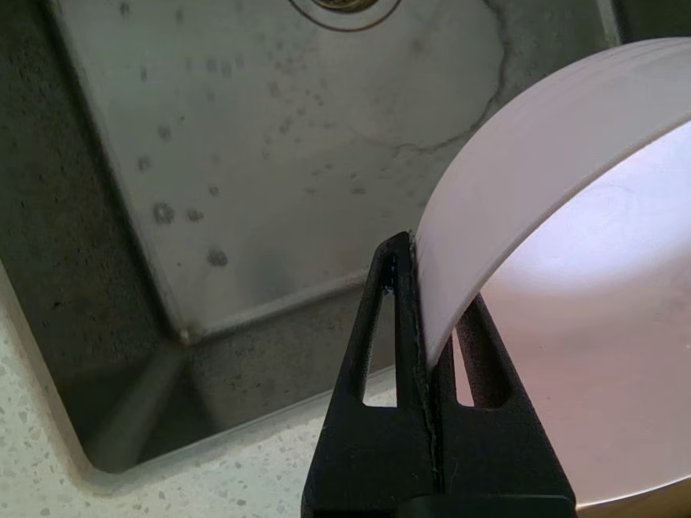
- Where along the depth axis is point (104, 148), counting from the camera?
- Its depth is about 42.0 centimetres.
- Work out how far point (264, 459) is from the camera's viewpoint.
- That's 23.6 centimetres.
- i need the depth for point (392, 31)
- Point (392, 31) sits about 46.3 centimetres away.
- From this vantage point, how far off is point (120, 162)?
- Its depth is about 42.4 centimetres.
